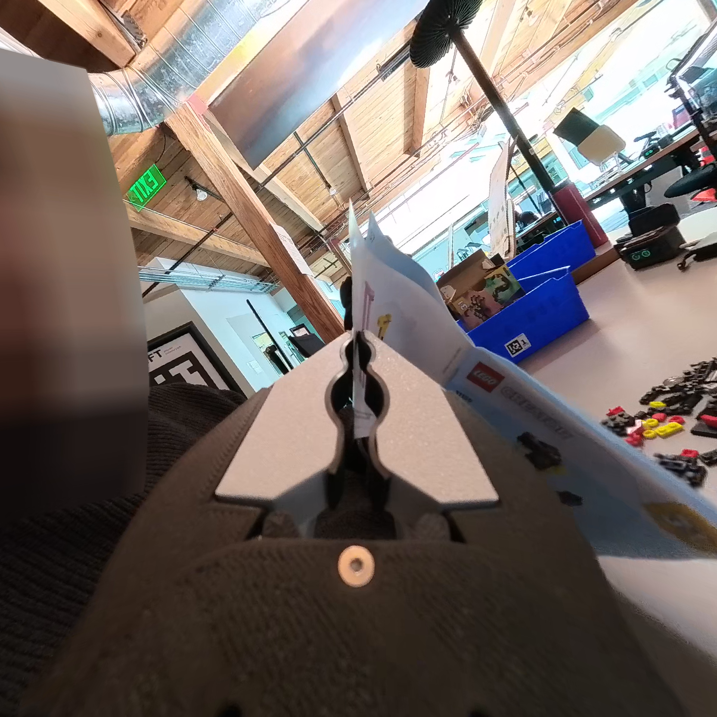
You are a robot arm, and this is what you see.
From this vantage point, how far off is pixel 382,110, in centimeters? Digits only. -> 442.5
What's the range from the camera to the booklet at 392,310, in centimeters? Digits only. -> 14.8
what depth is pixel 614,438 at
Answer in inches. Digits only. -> 5.1
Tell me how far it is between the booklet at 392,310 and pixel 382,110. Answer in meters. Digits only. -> 5.618
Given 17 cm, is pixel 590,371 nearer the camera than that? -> no
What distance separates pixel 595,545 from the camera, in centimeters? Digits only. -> 16.2
